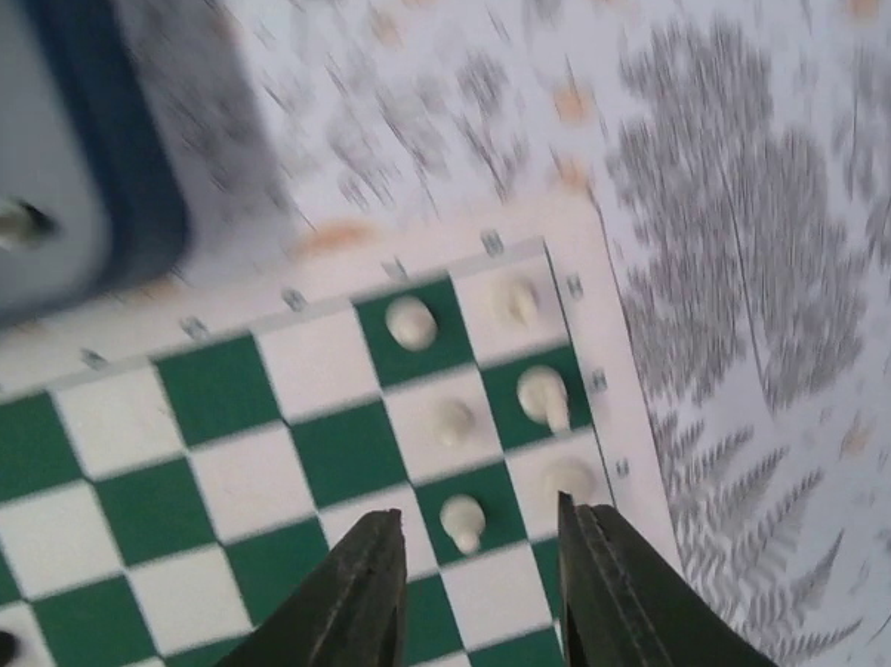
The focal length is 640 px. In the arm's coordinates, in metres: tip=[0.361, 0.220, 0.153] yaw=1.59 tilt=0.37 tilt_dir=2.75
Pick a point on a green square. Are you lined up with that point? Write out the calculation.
Green square: at (14, 438)
Where the gripper would land: (440, 369)
Gap right in the image ~ -0.152 m
Gap up in the image ~ -0.019 m
Image right, in the arm's axes = (cos(yaw), sin(yaw)) = (cos(1.59), sin(1.59)) = (-0.019, 1.000)
Image up, in the arm's axes = (-sin(yaw), cos(yaw)) = (-1.000, -0.019)
Move = gap right * image right + gap up * image up = -0.152 * (-0.019, 1.000) + (-0.019) * (-1.000, -0.019) = (0.022, -0.152) m
Goal = tip + move = (0.361, 0.220) + (0.022, -0.152) = (0.383, 0.068) m
Distance to move = sqrt(0.022**2 + (-0.152)**2) = 0.154 m
Lined up (within 0.02 m)? 0.154 >= 0.02, so no
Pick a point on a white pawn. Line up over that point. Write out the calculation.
White pawn: at (462, 518)
Where the gripper would land: (440, 369)
Gap right in the image ~ 0.007 m
Gap up in the image ~ -0.057 m
Image right, in the arm's axes = (cos(yaw), sin(yaw)) = (cos(1.59), sin(1.59)) = (-0.019, 1.000)
Image up, in the arm's axes = (-sin(yaw), cos(yaw)) = (-1.000, -0.019)
Move = gap right * image right + gap up * image up = 0.007 * (-0.019, 1.000) + (-0.057) * (-1.000, -0.019) = (0.057, 0.008) m
Goal = tip + move = (0.361, 0.220) + (0.057, 0.008) = (0.418, 0.228) m
Distance to move = sqrt(0.057**2 + 0.008**2) = 0.058 m
Lined up to begin with (within 0.02 m)? 0.058 >= 0.02, so no
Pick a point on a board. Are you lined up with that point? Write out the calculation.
Board: at (153, 475)
Where the gripper would land: (440, 369)
Gap right in the image ~ -0.106 m
Gap up in the image ~ -0.035 m
Image right, in the arm's axes = (cos(yaw), sin(yaw)) = (cos(1.59), sin(1.59)) = (-0.019, 1.000)
Image up, in the arm's axes = (-sin(yaw), cos(yaw)) = (-1.000, -0.019)
Move = gap right * image right + gap up * image up = -0.106 * (-0.019, 1.000) + (-0.035) * (-1.000, -0.019) = (0.037, -0.105) m
Goal = tip + move = (0.361, 0.220) + (0.037, -0.105) = (0.398, 0.115) m
Distance to move = sqrt(0.037**2 + (-0.105)**2) = 0.111 m
Lined up (within 0.02 m)? 0.111 >= 0.02, so no
